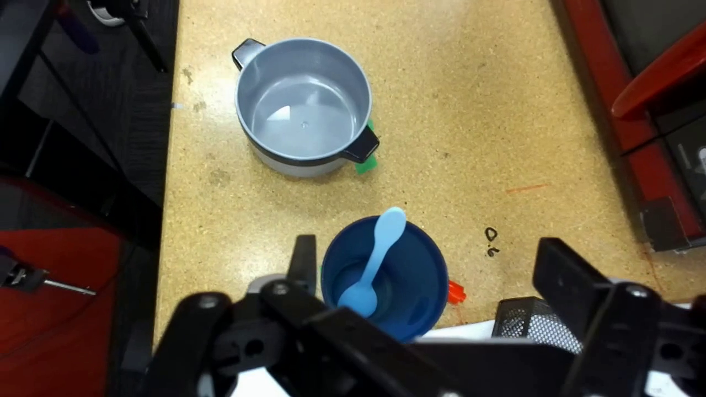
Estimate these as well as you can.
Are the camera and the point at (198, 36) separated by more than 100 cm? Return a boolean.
False
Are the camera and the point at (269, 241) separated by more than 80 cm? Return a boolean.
False
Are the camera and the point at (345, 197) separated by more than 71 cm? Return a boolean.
False
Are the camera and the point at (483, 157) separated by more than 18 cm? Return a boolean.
True
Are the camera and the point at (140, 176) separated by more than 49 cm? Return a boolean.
True
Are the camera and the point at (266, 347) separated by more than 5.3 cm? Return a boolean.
True
